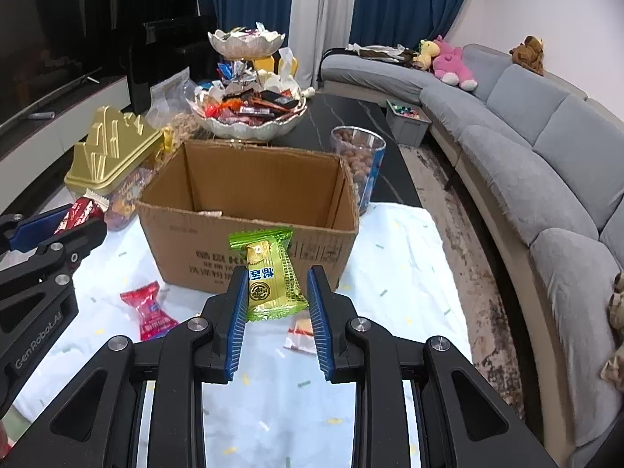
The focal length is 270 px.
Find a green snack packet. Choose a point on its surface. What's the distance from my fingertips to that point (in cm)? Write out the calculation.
Where the fingertips would meet: at (280, 275), depth ≈ 12.9 cm
Green snack packet: at (275, 291), depth ≈ 11.5 cm
Forward = object depth - fingertip depth = 11.5 - 12.9 = -1.4 cm
Right of the fingertips ≈ -0.2 cm
Down from the fingertips ≈ 0.4 cm
Total distance = √(forward² + right² + down²) = √((-1.4)² + (-0.2)² + 0.4²) = 1.5 cm
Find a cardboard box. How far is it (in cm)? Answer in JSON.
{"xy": [260, 186], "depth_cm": 39.6}
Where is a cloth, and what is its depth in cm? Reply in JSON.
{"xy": [396, 277], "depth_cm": 37.8}
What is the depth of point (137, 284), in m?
0.342
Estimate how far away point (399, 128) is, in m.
1.588
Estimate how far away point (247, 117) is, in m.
0.563
